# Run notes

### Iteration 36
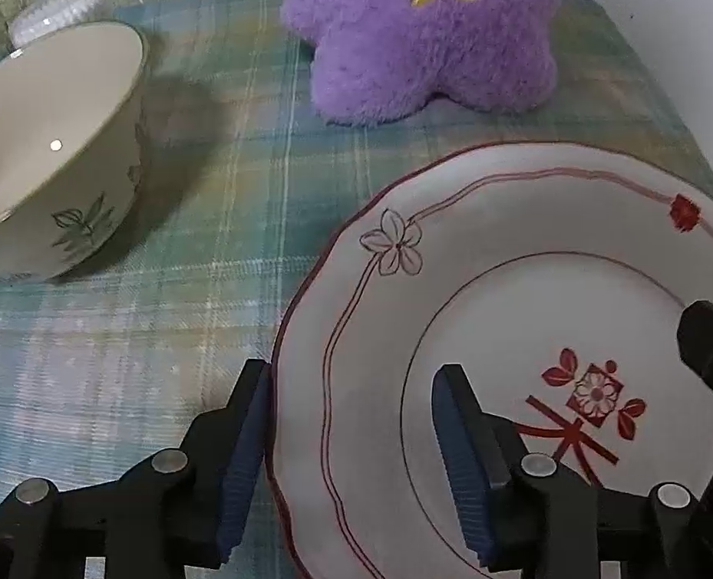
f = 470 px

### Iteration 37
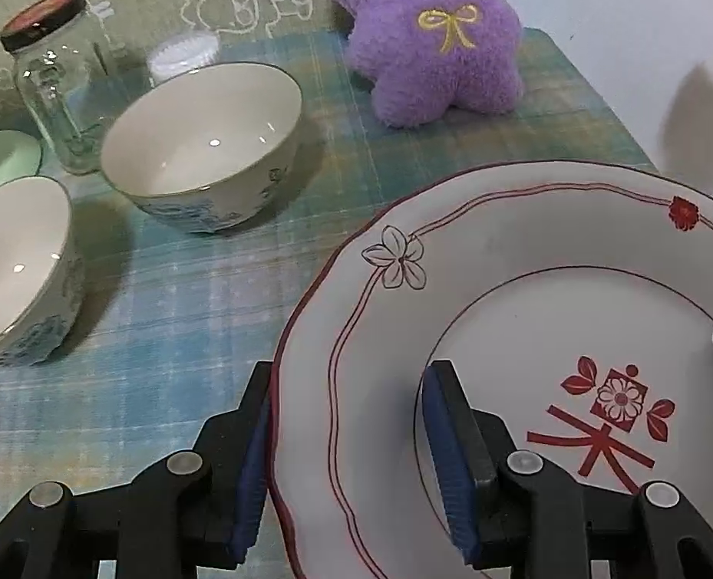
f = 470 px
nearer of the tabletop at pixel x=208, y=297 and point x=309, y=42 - The tabletop at pixel x=208, y=297.
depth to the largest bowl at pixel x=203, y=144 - 28.5 centimetres.
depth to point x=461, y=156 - 30.7 centimetres.
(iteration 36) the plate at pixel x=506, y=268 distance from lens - 15.2 centimetres.
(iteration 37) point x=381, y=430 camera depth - 11.2 centimetres.
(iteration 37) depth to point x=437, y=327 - 13.7 centimetres.
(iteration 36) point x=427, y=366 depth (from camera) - 14.2 centimetres.
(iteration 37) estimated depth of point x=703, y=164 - 64.0 centimetres.
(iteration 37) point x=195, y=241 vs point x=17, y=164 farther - Point x=17, y=164.
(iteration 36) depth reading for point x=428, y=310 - 14.4 centimetres.
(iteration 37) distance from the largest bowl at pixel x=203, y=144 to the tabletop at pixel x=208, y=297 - 10.3 centimetres.
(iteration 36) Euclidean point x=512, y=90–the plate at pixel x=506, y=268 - 9.1 centimetres.
